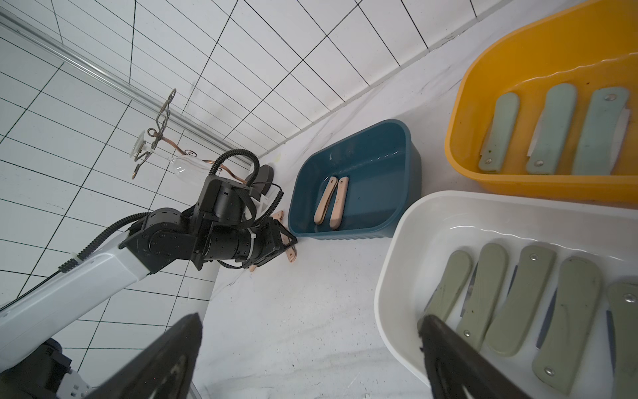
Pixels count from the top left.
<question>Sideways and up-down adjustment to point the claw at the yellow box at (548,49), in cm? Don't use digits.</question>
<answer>Right twenty-five centimetres, then up twelve centimetres.</answer>
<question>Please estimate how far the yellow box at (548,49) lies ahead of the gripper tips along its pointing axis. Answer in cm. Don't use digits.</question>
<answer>Twenty-one centimetres.</answer>
